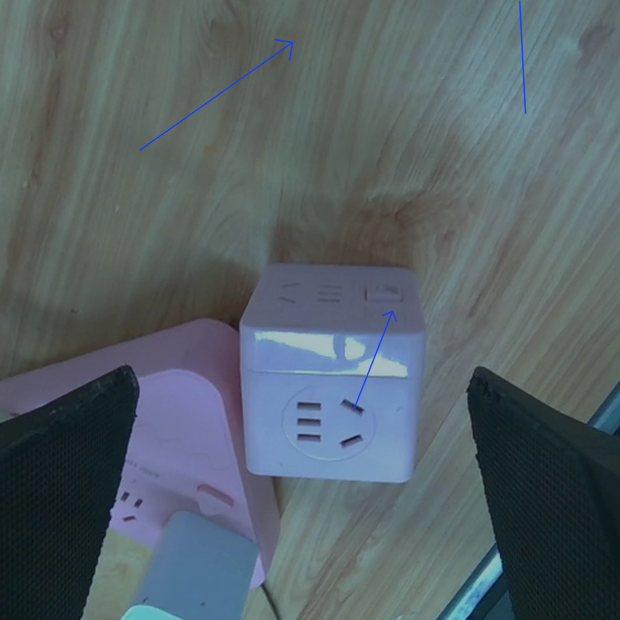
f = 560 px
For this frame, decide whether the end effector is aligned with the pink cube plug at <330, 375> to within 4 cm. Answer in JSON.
{"result": true}
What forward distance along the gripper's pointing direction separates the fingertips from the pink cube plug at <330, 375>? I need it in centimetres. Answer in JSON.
{"result_cm": 1.6}
